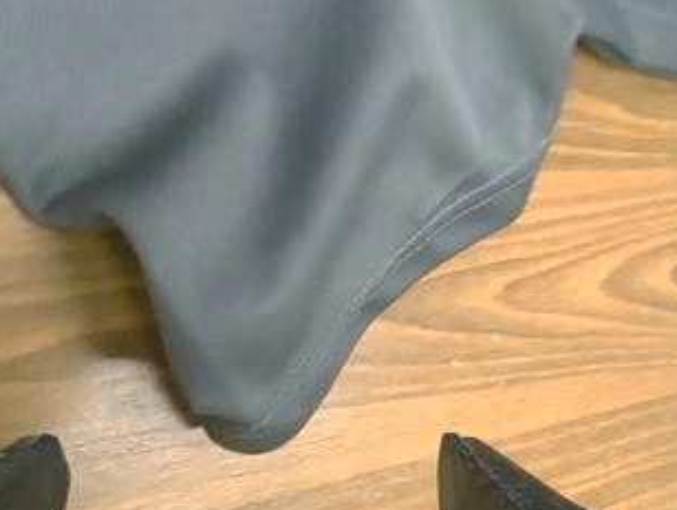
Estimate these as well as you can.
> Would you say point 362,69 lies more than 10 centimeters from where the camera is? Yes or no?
yes
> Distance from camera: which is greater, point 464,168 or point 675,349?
I'd go with point 675,349.
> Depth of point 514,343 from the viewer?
Point 514,343 sits about 25.9 centimeters away.
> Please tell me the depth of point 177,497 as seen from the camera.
20.0 centimeters, roughly.
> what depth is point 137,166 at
The camera is 18.0 centimeters from point 137,166.
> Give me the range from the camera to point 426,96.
Approximately 20.6 centimeters.
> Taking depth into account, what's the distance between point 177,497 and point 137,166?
Around 7.9 centimeters.
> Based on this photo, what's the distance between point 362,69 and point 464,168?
Looks like 3.6 centimeters.
